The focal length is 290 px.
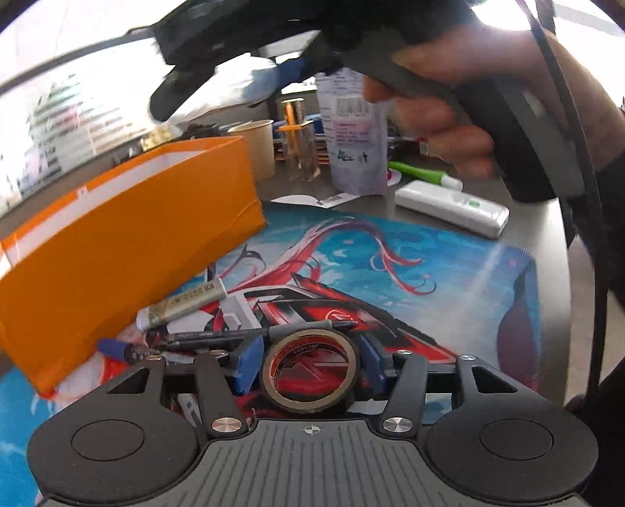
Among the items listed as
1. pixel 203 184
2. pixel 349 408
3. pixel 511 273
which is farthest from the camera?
pixel 203 184

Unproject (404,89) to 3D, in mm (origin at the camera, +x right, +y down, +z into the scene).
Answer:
(40, -79, 106)

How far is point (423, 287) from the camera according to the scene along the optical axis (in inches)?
8.09

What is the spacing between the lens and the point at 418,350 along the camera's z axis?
16.3 cm

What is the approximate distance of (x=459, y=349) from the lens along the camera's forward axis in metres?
0.157

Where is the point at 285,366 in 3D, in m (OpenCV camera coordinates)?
(-0.017, 0.057, 0.165)

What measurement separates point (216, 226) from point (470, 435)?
0.827 feet

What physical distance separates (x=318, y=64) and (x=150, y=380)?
19.5 centimetres

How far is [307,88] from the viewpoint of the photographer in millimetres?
567

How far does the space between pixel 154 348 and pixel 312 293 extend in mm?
125

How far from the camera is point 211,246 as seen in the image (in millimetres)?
258

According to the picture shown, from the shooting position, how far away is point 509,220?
0.266 m

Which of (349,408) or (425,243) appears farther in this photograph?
(425,243)

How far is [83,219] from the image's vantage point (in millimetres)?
155

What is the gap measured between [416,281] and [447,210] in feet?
0.360

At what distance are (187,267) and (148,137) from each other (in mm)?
368

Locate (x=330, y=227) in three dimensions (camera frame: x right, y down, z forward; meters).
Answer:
(0.017, -0.042, 0.293)

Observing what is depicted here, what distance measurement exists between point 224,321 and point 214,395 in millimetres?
138

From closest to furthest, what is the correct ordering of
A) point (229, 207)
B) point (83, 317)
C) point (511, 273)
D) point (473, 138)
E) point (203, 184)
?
point (473, 138) < point (83, 317) < point (511, 273) < point (203, 184) < point (229, 207)

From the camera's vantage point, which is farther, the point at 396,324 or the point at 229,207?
the point at 229,207

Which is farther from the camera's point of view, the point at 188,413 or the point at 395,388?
the point at 188,413

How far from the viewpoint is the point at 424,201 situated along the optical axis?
291 mm

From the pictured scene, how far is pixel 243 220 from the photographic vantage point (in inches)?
11.10
